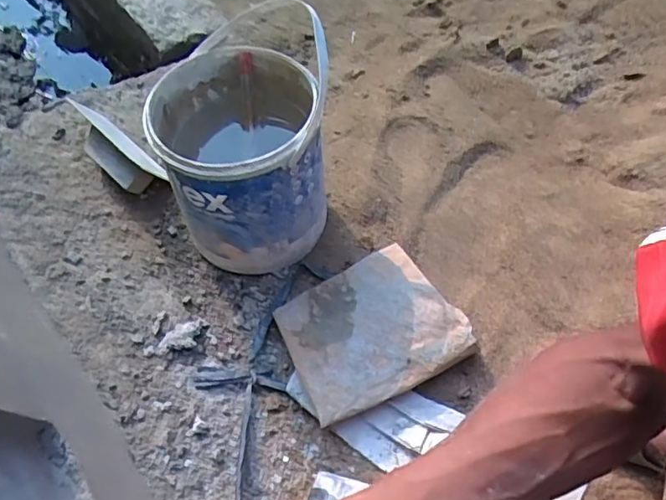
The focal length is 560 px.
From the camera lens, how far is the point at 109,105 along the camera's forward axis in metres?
0.81

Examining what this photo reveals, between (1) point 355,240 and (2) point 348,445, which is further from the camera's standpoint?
(1) point 355,240

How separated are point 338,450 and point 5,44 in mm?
1401

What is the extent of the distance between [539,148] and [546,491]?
47.8 cm

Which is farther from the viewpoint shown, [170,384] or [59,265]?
[59,265]

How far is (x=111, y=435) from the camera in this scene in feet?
1.83

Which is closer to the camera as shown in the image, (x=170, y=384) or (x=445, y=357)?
(x=445, y=357)

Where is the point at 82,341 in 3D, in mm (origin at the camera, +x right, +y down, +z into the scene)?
(-282, 103, 631)

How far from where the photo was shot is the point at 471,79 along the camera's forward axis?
0.82 m

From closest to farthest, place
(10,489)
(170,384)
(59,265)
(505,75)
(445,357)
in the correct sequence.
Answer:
(10,489) → (445,357) → (170,384) → (59,265) → (505,75)

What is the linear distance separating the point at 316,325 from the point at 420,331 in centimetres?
11.2

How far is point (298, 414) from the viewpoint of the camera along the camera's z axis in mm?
587

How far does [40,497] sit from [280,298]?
32.3 centimetres

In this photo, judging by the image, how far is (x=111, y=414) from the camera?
580mm

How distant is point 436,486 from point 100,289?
46.8 cm

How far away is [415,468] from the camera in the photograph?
0.39 m

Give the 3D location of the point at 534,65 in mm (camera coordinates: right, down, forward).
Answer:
(293, -267, 810)

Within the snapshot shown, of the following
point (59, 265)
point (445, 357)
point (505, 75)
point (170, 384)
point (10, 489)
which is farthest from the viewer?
point (505, 75)

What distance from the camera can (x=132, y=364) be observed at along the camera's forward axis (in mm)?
624

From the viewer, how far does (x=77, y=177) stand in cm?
74.0

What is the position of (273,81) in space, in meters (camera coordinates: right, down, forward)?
(-0.068, -0.193, 0.645)

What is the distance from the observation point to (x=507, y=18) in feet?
2.98

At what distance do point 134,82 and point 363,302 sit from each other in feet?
1.65
